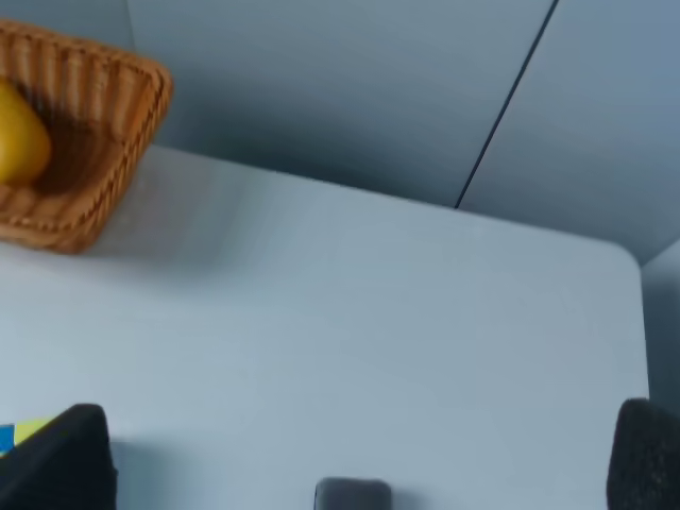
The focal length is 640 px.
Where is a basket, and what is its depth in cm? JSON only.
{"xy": [107, 118], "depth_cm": 60.1}
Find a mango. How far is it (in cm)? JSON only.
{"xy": [20, 137], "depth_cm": 52.6}
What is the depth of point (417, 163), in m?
0.73
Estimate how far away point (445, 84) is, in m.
0.62
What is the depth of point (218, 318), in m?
0.54
